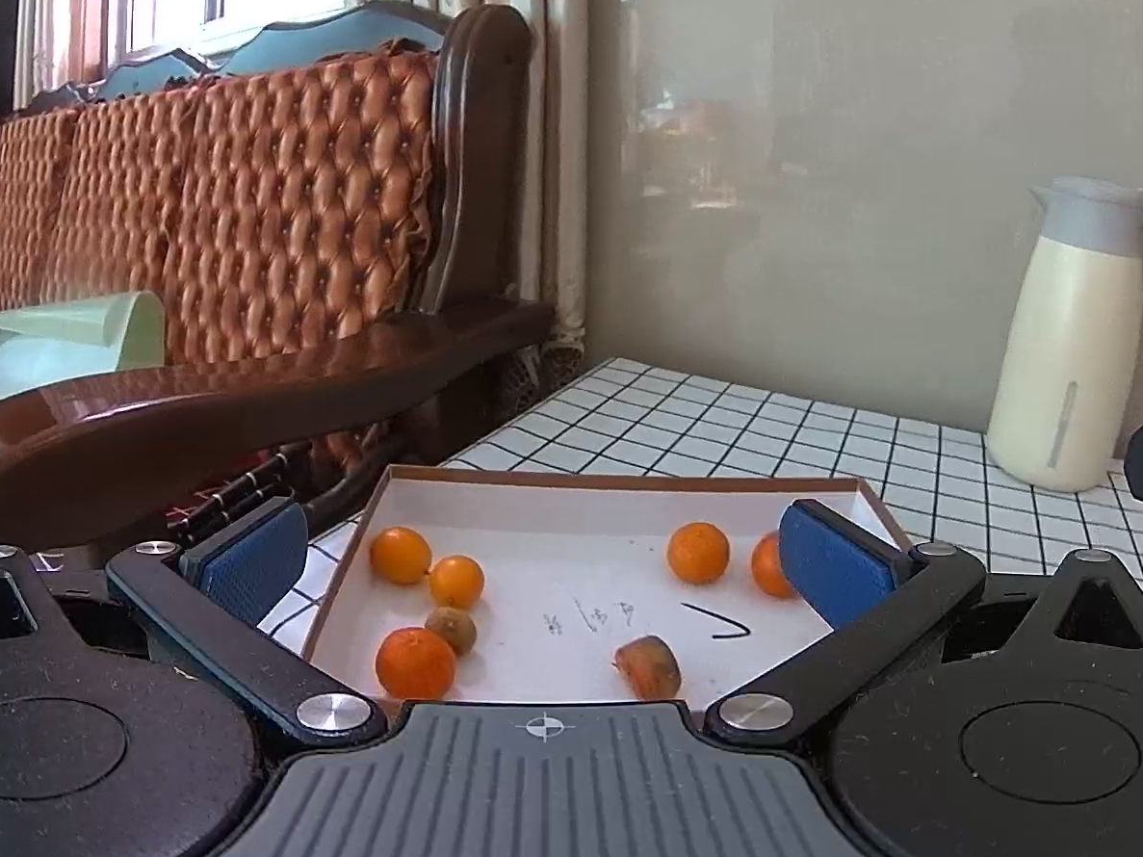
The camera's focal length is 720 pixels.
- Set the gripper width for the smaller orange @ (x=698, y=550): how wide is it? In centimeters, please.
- 3.9 cm
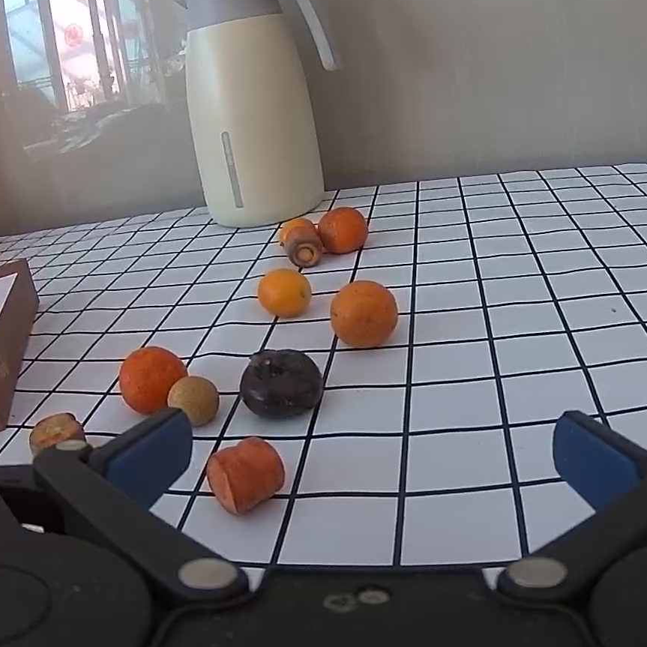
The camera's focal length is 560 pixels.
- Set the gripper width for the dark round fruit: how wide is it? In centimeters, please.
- 4.3 cm
